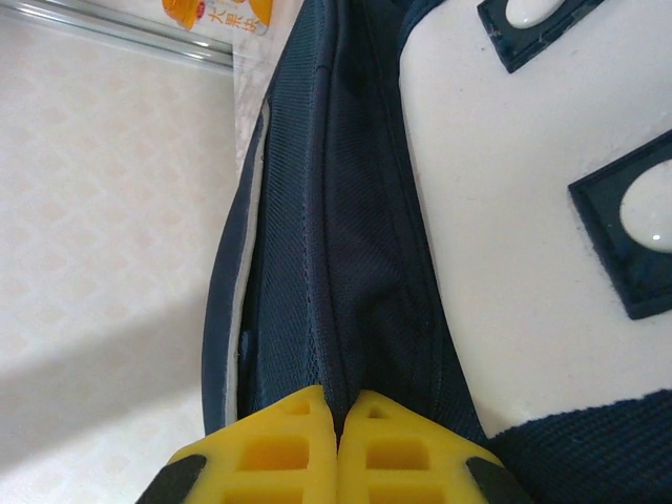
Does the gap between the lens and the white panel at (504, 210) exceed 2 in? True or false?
True.
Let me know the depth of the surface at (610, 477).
Approx. 2.6 in.
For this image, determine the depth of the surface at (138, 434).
Approx. 21.9 in.
